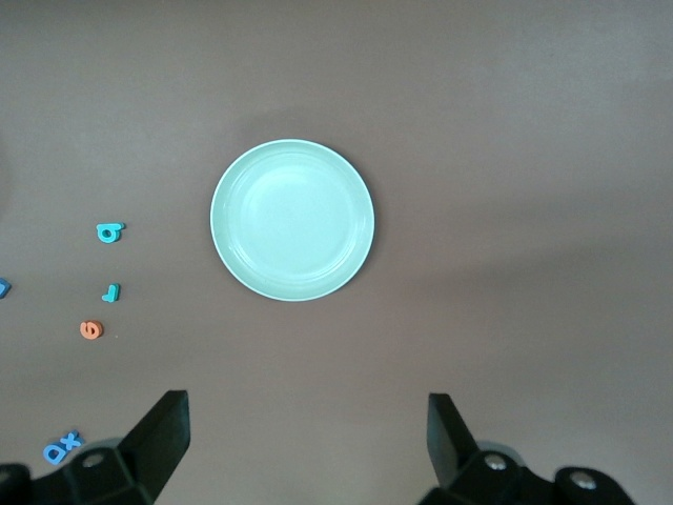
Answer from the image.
Q: Up or down in my own frame, to aim at the plate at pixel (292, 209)?
A: up
Q: What's the distance to the plate from the camera position? Measure in centimeters. A rough figure will do. Don't use digits.
A: fifty-one centimetres
Q: Lateral offset direction of the plate relative to the TCP: left or right?
A: left
